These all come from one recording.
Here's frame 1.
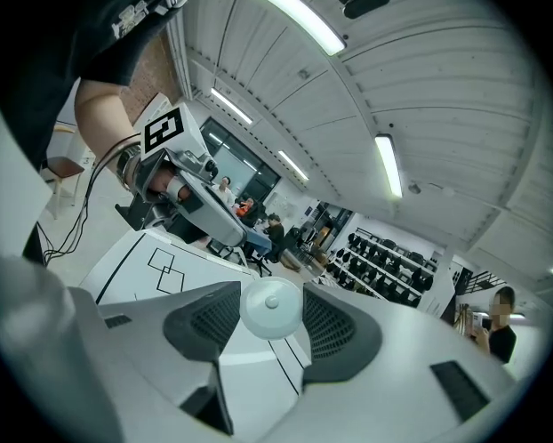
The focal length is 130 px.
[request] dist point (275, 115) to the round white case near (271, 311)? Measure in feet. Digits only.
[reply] 11.2
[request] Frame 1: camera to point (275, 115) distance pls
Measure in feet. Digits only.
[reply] 8.2
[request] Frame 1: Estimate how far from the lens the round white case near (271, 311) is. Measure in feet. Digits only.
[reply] 0.3
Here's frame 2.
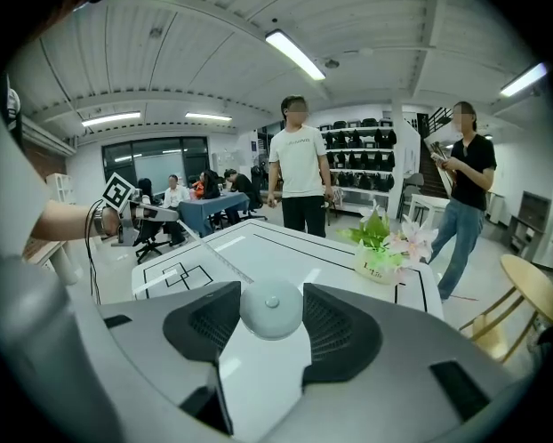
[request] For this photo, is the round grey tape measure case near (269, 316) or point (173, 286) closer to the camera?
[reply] round grey tape measure case near (269, 316)
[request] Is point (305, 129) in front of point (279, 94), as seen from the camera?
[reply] yes
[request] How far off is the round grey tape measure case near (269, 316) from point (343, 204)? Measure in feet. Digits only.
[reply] 11.1
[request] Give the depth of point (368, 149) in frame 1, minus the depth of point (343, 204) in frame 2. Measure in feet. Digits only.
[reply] -3.9
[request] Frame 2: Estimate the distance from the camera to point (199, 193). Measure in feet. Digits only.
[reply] 6.0
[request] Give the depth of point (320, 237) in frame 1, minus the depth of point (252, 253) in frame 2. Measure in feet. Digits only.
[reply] 17.2
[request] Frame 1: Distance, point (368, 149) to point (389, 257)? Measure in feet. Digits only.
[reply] 7.0
